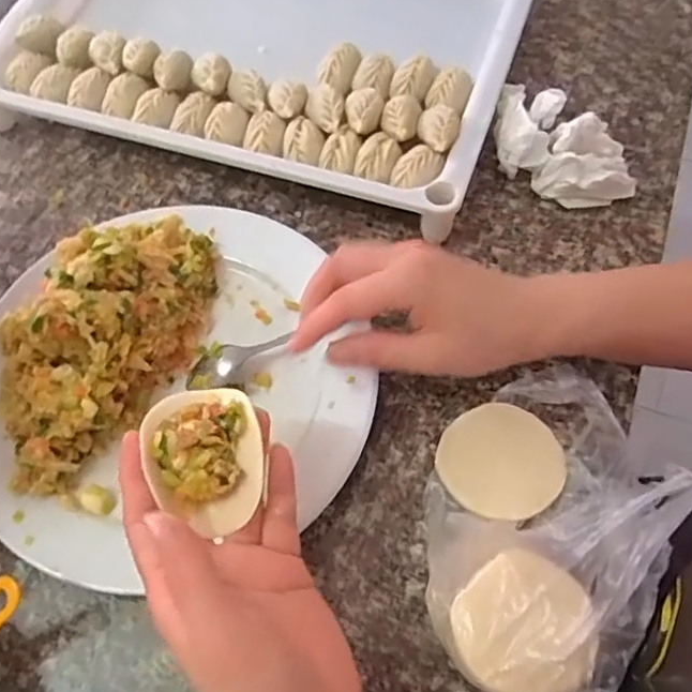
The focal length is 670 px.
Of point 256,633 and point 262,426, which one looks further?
point 262,426

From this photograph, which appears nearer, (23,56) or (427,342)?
(427,342)

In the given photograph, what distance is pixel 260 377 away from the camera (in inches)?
16.23

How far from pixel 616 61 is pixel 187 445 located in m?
0.46

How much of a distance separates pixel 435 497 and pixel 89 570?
7.70 inches

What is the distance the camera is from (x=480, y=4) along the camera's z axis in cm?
56.7

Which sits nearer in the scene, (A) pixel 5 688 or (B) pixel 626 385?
(A) pixel 5 688

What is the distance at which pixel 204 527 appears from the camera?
11.79 inches

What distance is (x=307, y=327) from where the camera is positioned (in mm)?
346

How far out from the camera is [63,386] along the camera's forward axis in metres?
0.37

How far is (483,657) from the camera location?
0.29 meters

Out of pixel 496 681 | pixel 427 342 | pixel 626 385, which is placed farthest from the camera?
pixel 626 385

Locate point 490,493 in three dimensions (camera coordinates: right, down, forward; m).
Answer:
(0.084, 0.086, 0.383)

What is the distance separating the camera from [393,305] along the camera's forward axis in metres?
0.33

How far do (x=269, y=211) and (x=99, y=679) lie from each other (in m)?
0.32

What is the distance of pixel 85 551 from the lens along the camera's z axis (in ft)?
1.18

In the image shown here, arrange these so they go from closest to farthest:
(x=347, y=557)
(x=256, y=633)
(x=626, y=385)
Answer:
1. (x=256, y=633)
2. (x=347, y=557)
3. (x=626, y=385)

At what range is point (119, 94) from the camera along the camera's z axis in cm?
48.7

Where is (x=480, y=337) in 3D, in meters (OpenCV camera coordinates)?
(0.068, -0.004, 0.337)

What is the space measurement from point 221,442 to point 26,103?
1.095ft

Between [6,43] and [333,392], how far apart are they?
36.7 cm

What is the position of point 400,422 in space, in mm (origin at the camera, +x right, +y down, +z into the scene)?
(33, 47, 409)

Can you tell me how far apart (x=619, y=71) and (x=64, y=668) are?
56.3 centimetres
